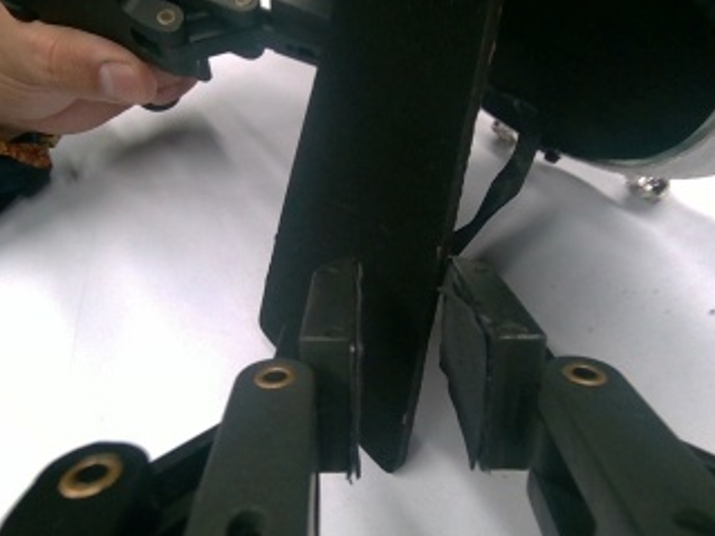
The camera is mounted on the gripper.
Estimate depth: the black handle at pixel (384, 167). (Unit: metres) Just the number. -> 0.094
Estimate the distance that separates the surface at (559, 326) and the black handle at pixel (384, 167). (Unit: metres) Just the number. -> 0.083
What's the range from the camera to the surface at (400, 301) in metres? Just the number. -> 0.095
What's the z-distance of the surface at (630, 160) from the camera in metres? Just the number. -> 0.121
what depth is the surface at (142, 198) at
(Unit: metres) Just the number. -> 0.234
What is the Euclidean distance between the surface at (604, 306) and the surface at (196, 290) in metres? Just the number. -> 0.144
